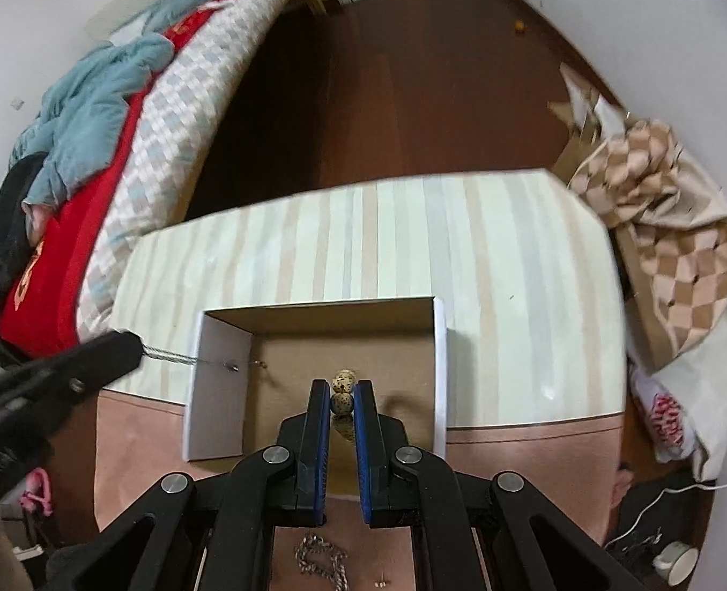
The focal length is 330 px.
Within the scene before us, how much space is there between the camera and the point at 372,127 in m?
0.958

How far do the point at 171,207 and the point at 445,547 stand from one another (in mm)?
592

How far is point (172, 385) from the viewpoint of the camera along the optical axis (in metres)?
0.304

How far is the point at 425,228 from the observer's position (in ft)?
0.924

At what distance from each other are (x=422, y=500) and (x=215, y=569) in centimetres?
4.6

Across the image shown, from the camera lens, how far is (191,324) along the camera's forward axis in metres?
0.323

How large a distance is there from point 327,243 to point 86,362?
23.5 cm

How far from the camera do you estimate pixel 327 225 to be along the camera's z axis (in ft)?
1.025

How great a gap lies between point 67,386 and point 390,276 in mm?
240

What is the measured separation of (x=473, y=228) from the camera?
0.268 m

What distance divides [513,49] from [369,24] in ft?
2.433

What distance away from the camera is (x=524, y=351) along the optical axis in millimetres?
225

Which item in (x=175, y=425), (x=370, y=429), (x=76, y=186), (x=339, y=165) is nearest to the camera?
(x=370, y=429)

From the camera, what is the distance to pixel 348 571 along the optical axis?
0.653 feet

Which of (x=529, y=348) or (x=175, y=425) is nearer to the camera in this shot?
(x=529, y=348)

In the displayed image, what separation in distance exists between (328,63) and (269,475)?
5.044ft

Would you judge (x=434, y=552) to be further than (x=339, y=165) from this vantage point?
No

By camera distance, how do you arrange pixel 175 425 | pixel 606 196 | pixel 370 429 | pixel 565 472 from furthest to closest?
pixel 606 196, pixel 175 425, pixel 565 472, pixel 370 429

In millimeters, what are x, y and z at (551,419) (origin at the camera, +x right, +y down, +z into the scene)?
(140, 88, 202)

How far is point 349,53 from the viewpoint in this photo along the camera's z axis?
117.2 centimetres

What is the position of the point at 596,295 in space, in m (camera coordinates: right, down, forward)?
(0.187, -0.001, 0.216)

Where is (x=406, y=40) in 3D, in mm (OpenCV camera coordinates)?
(206, -1106, 1113)
